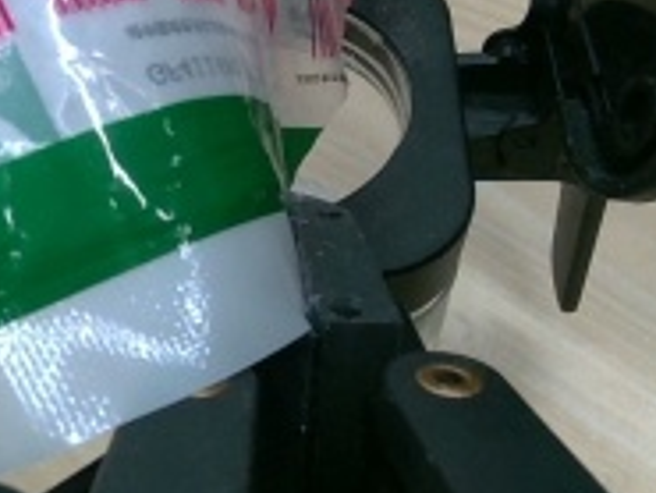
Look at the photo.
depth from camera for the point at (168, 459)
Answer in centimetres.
6.1 centimetres
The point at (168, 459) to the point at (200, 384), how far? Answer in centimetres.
1.1 centimetres
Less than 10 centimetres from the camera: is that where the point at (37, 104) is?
yep
